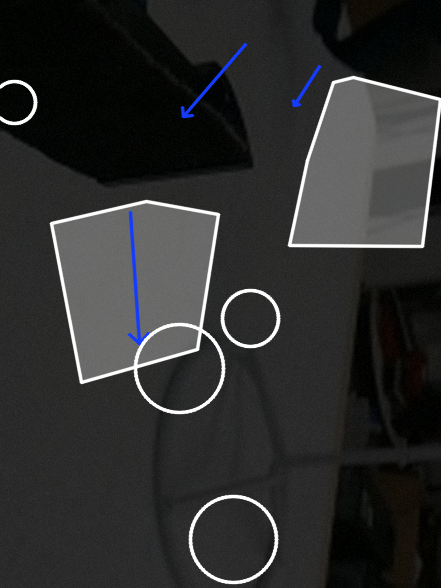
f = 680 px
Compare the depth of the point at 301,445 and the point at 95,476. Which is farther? The point at 301,445.
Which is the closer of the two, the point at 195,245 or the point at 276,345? The point at 195,245 is in front.
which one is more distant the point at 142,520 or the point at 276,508 My answer is the point at 276,508.
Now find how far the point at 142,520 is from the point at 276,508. Estimated: 0.136 meters.
